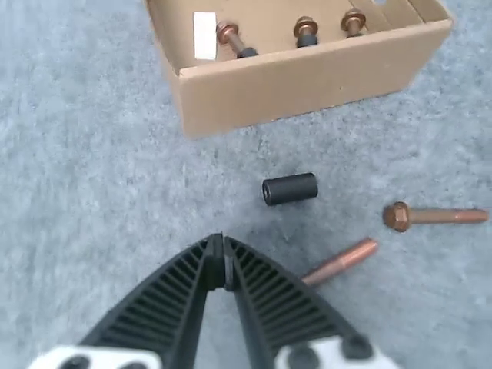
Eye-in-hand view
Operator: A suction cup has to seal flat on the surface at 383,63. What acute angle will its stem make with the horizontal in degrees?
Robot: 0 degrees
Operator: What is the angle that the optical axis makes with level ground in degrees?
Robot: 67 degrees
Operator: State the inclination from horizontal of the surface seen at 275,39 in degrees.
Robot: 1 degree
